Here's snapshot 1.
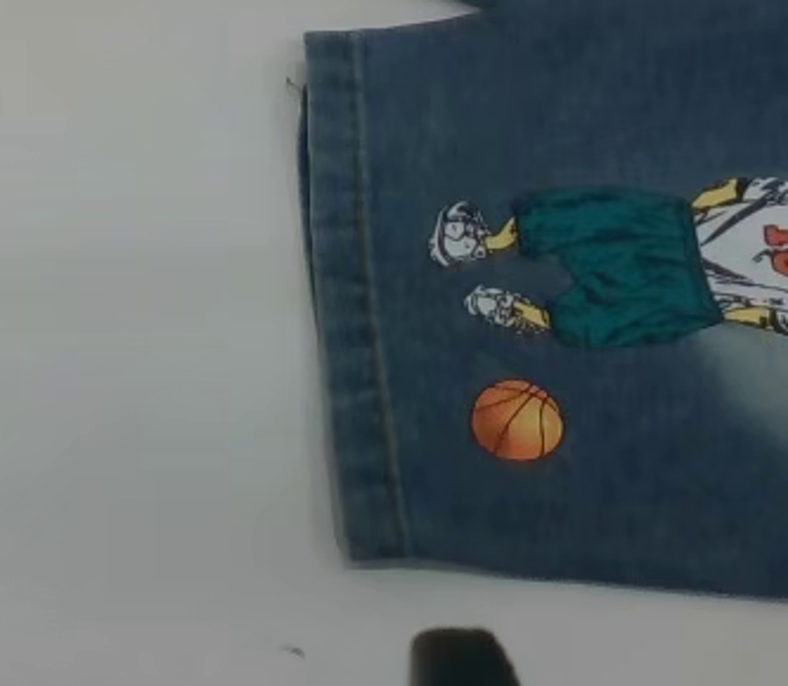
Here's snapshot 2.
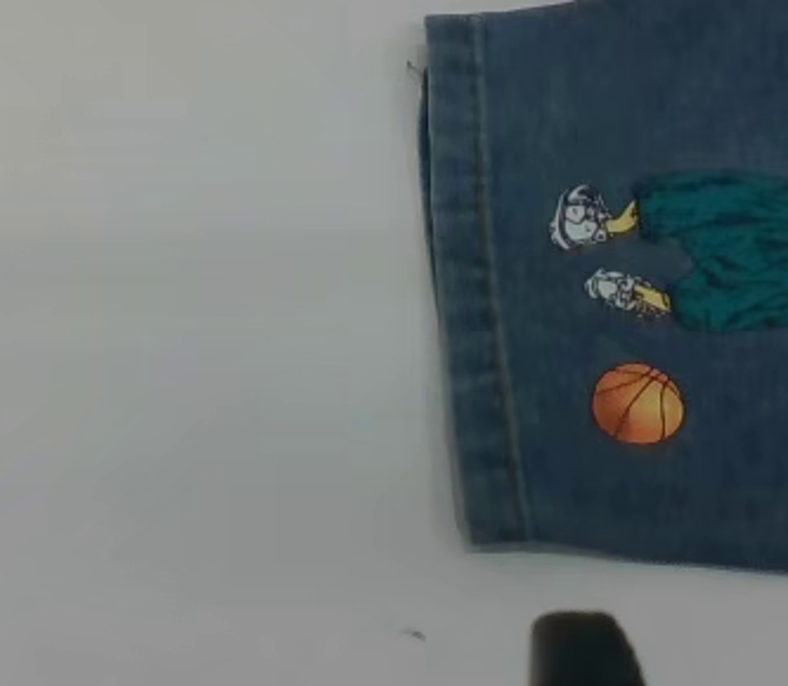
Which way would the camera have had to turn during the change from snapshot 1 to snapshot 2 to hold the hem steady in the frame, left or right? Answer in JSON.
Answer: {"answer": "right"}
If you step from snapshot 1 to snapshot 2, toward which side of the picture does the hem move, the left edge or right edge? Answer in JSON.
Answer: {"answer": "right edge"}
